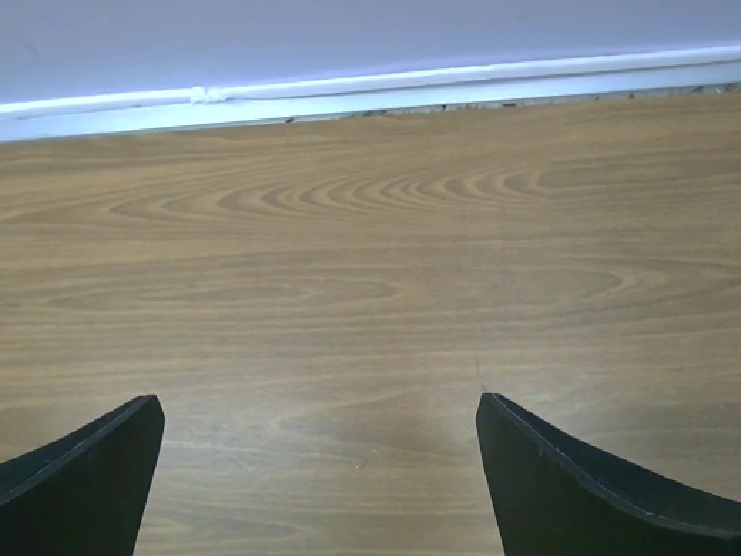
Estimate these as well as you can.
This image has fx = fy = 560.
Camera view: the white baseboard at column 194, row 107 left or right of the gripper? left
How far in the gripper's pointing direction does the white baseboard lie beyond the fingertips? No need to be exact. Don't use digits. thirty-six centimetres
